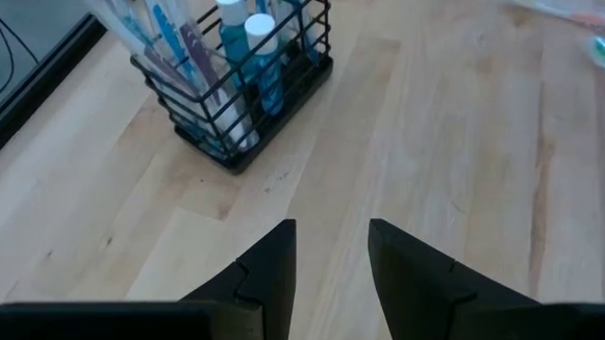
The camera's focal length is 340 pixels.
Q1. how far apart the surface at (374,207) and the caddy at (228,80)
Round it.
A1. I'd say 6 inches.

Q2. how far apart the surface at (550,260) and the surface at (405,176)
Round it.
A2. I'd say 5 inches.

Q3. how far apart the surface at (36,282) and the surface at (136,281)
Round it.
A3. I'd say 3 inches.

